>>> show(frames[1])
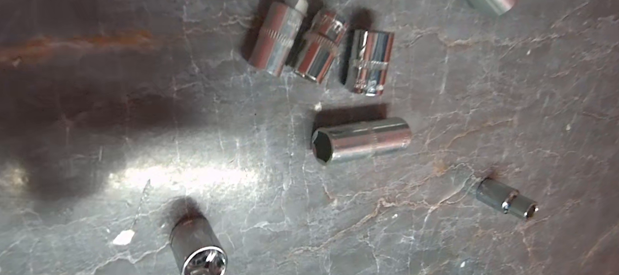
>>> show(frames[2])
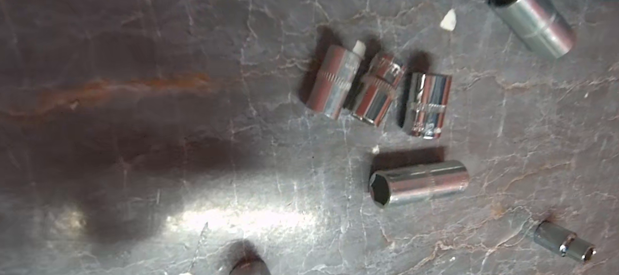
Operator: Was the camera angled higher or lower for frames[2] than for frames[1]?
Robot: higher
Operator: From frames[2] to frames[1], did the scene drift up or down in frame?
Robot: up
